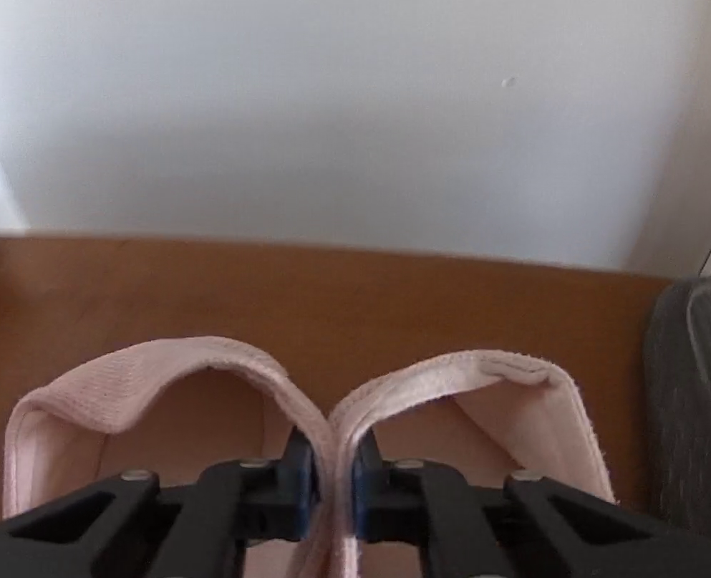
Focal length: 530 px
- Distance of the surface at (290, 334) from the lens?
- 25.7 cm
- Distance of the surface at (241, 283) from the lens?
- 28.1 cm
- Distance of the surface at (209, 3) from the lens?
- 28.8 cm
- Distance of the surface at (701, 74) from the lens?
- 26.6 cm
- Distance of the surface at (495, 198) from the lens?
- 36.5 cm
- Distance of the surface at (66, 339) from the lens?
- 25.8 cm
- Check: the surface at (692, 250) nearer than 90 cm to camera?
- yes
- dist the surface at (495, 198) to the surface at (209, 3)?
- 23.1 cm
